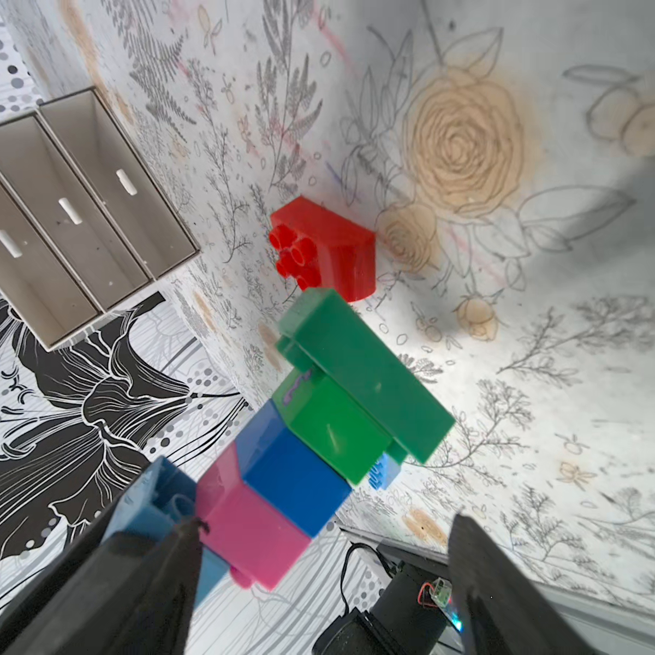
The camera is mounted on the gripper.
**gap between jaw tips and the green brick @ <320, 412>? No need to be exact.**
3cm.

